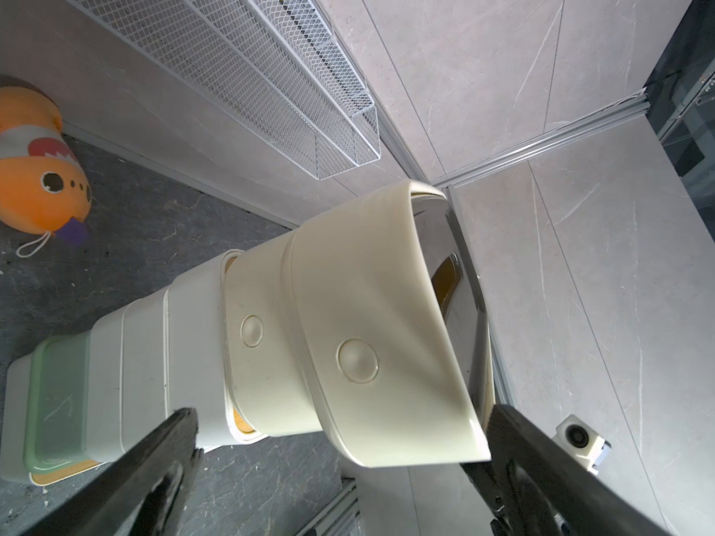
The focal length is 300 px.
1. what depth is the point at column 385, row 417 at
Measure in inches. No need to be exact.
~5 inches
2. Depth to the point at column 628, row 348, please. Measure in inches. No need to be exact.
~27 inches
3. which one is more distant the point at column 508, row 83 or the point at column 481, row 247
The point at column 481, row 247
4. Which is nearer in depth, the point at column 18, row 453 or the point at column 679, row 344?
The point at column 18, row 453
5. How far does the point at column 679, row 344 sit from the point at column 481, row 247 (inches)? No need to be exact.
~17 inches
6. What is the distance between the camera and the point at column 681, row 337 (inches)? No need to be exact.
~25 inches
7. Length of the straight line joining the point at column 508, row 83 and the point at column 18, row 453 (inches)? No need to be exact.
~35 inches
